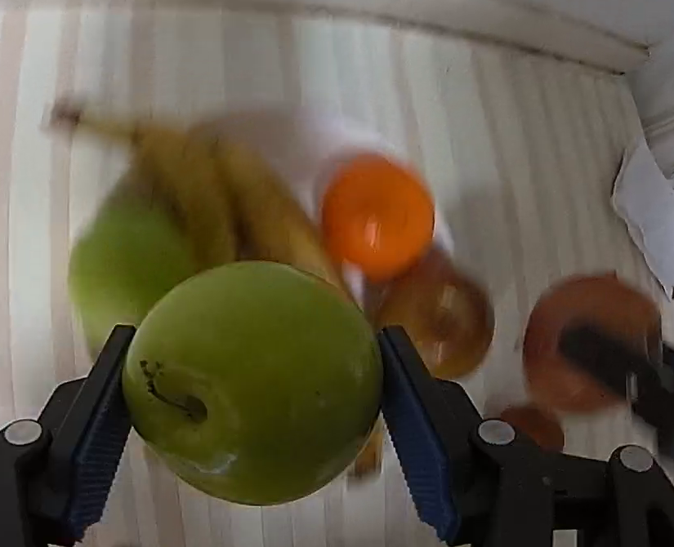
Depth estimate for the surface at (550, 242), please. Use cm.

Roughly 38.0 cm.

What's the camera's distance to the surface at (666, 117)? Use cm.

Looks like 49.1 cm.

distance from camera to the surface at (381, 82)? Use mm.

About 326 mm.

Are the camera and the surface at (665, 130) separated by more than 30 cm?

yes

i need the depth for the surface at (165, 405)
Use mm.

Estimated at 88 mm.

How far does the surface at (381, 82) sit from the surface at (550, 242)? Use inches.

Close to 7.3 in.

